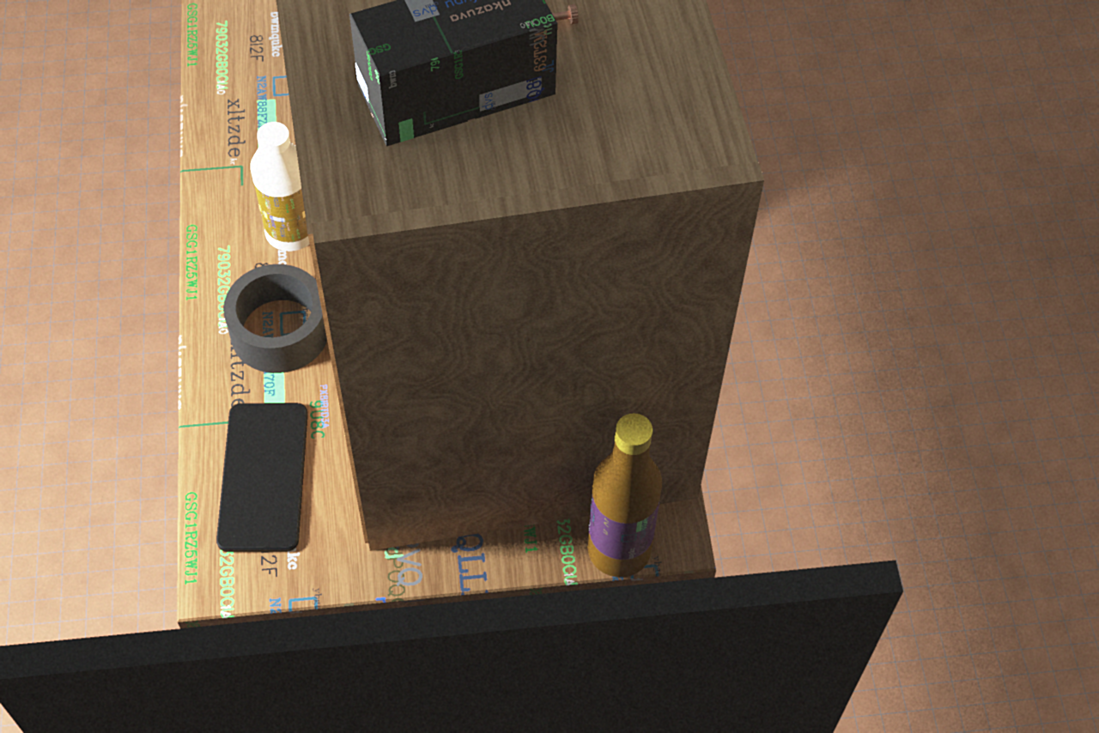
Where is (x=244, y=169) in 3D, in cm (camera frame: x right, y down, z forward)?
(-33.1, -21.3, 178.3)

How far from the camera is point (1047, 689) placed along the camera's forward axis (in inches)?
95.48

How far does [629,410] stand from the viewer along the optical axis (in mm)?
1411

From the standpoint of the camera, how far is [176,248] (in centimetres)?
281.1

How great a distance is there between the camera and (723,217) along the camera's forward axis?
1.191m

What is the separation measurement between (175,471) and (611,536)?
4.234ft

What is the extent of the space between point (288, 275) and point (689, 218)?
594 millimetres

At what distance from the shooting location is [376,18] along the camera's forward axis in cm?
113.3

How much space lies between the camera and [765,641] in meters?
0.994

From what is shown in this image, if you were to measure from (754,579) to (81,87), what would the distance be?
92.34 inches

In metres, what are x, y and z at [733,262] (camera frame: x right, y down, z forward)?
(0.139, -0.079, 1.243)

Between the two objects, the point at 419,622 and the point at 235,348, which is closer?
the point at 419,622

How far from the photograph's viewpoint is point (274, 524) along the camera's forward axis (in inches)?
61.16

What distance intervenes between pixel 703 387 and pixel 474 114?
1.147ft

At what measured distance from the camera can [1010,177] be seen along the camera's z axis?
9.583ft

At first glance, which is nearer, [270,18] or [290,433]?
[290,433]
